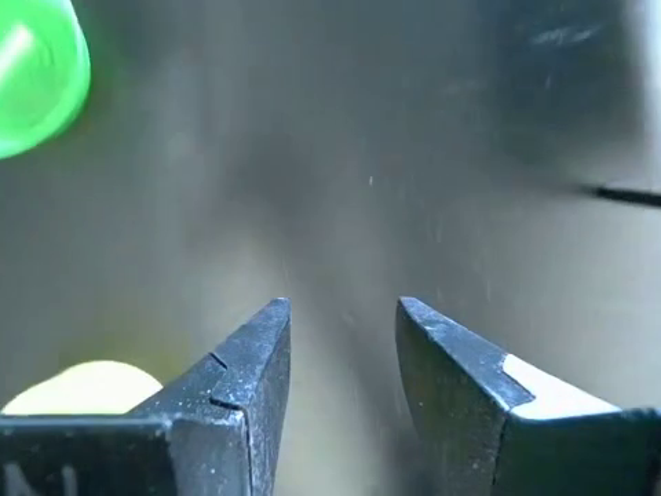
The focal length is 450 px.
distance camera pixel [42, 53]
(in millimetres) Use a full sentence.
Pixel [42, 53] appears at a camera distance of 276 mm.
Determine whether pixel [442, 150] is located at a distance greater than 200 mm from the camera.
Yep
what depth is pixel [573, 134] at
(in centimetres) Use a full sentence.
In this image, the depth of pixel [573, 134] is roughly 34.7 cm.
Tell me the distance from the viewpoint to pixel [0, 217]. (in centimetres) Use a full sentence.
From the viewpoint of this photo, pixel [0, 217] is 29.0 cm away.
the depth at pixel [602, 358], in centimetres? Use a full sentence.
Relative to the camera, pixel [602, 358] sits at a depth of 38.6 cm.
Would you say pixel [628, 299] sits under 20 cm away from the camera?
Nope
